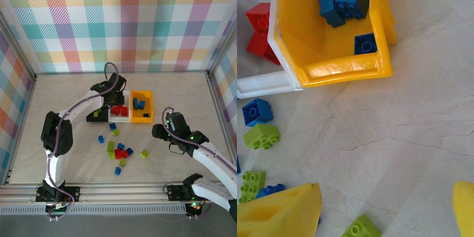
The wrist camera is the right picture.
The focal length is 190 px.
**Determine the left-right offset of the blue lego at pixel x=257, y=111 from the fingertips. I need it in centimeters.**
It's 18.6cm to the left.

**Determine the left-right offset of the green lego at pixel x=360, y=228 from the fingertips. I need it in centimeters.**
It's 2.6cm to the left.

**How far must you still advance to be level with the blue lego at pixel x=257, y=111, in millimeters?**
187mm along the approach axis.

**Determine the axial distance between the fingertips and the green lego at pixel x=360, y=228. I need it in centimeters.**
Something like 6.6cm.

